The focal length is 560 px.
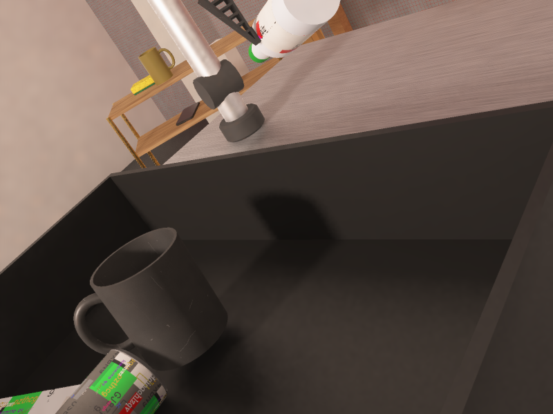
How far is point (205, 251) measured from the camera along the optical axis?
714mm

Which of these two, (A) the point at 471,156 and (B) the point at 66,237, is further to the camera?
(B) the point at 66,237

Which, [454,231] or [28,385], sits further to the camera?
[28,385]

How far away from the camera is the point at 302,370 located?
1.502 ft

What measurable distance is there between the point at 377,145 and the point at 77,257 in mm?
447

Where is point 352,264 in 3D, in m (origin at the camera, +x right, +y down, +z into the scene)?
(0.073, 0.055, 0.539)

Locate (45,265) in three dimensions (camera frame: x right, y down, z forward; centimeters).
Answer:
(-28.8, 7.4, 70.0)

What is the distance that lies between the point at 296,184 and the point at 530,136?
0.23m

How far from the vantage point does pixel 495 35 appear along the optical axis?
81.4 cm

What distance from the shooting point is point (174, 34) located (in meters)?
0.93

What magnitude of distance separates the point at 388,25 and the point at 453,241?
732 millimetres

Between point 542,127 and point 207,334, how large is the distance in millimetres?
319

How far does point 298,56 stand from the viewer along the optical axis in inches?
49.84

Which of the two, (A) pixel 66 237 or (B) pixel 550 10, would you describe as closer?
(A) pixel 66 237

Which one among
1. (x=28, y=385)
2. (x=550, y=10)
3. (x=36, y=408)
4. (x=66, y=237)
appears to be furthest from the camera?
(x=550, y=10)

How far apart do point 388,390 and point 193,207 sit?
0.38 metres

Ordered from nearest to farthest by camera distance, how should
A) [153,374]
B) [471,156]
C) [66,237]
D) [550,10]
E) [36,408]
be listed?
[471,156], [153,374], [36,408], [66,237], [550,10]

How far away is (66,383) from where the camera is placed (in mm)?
625

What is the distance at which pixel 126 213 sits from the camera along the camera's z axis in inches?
30.83

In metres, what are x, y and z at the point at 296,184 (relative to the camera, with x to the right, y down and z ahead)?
(0.020, -0.023, 0.562)

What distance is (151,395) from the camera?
48.1 cm

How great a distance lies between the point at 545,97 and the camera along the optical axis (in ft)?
2.01

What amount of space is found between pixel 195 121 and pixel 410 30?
3.732 feet
